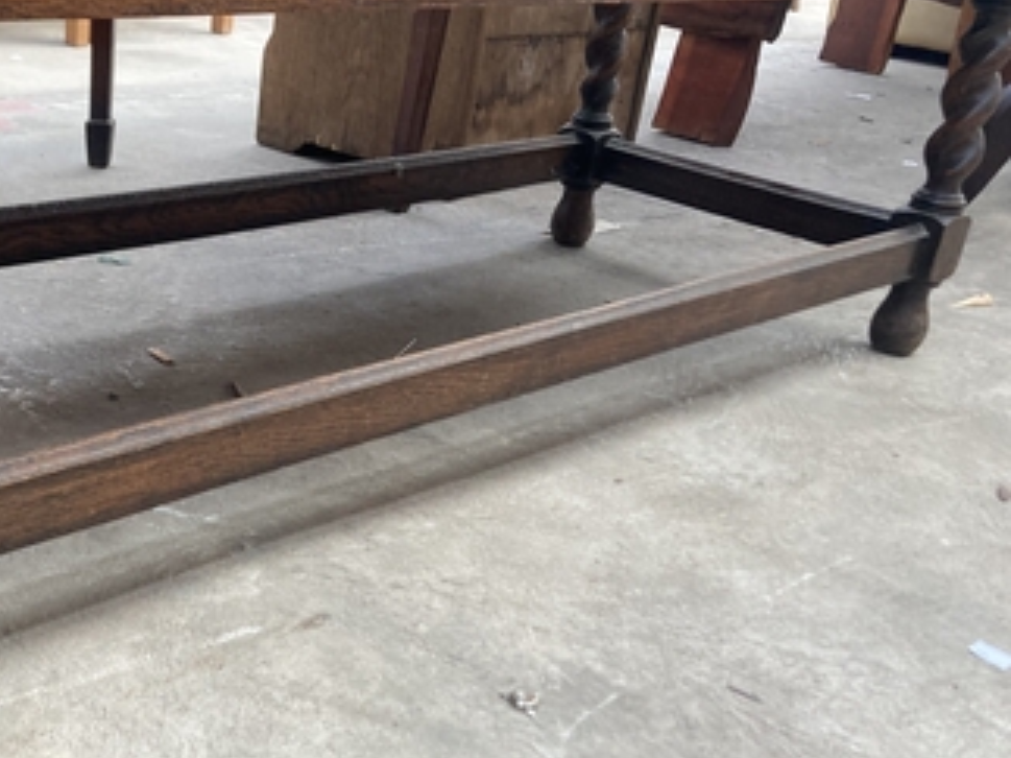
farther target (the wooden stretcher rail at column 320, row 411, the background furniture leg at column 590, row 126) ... the background furniture leg
